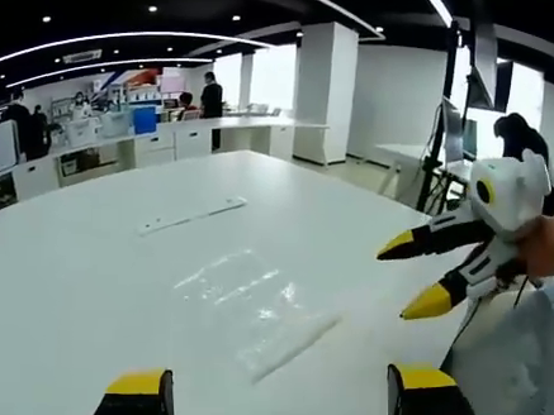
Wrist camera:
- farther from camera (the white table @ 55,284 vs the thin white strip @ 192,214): thin white strip
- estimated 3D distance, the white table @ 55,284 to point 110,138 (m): 2.2
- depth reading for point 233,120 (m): 3.3
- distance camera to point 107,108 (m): 4.9
